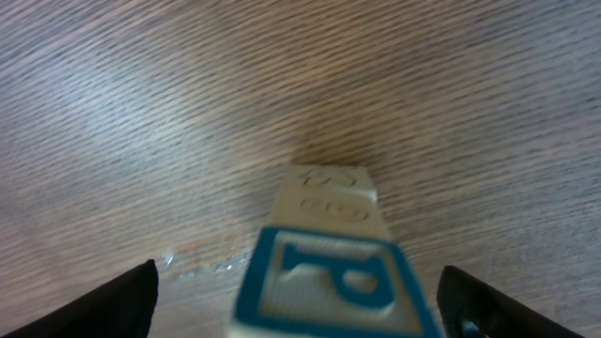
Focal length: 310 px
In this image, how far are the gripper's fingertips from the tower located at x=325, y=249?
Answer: 1.6 inches away.
